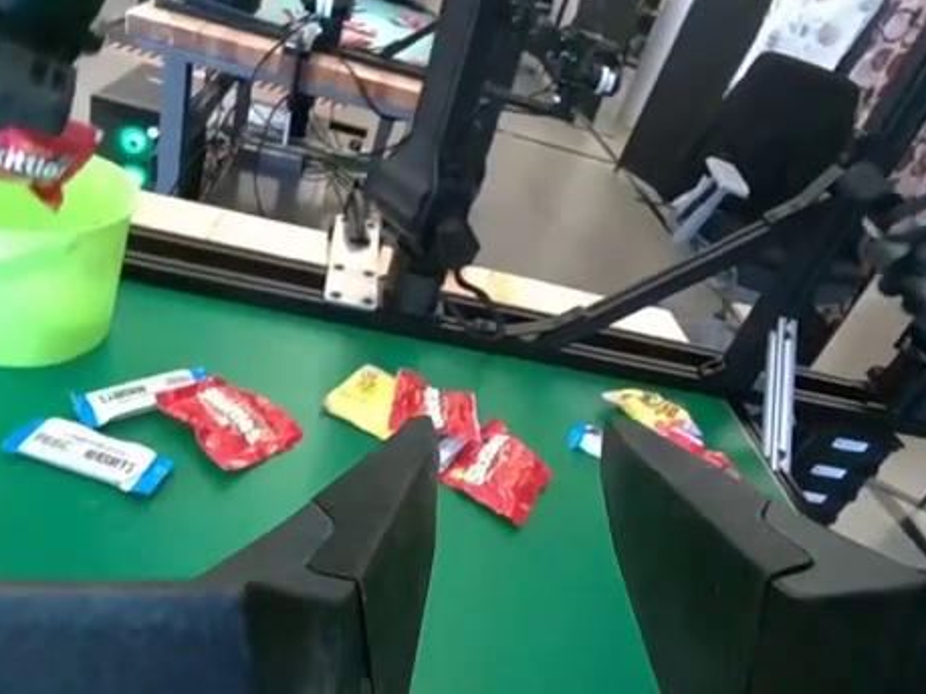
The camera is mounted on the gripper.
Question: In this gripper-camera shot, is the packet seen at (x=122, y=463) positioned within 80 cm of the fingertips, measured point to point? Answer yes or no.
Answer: yes

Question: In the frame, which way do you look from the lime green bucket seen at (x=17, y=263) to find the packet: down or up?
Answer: down

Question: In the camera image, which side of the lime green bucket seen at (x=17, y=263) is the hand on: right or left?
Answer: right

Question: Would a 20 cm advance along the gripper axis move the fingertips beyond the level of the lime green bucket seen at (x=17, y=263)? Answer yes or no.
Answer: no

